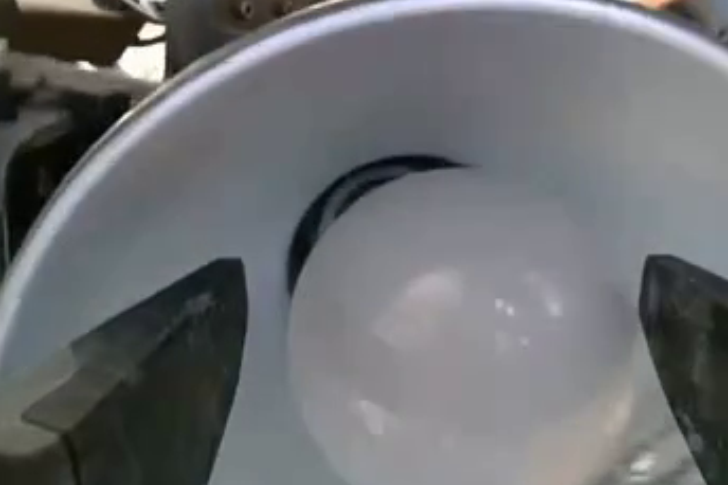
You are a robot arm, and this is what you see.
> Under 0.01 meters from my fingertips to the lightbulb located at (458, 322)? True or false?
False.
